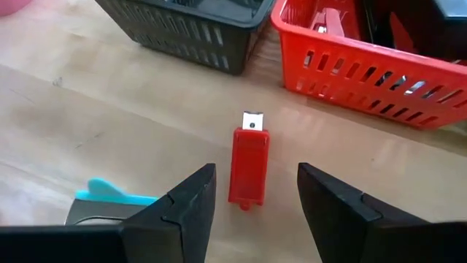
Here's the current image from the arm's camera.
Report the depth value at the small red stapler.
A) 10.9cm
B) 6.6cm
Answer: A
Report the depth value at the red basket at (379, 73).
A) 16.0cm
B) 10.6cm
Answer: B
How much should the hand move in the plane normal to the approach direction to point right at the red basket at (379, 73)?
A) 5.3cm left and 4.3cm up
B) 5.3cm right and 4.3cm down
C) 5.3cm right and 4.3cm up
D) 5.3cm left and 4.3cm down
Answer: C
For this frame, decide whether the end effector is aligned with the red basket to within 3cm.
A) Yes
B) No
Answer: B
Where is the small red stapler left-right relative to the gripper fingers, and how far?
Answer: 0.6cm left
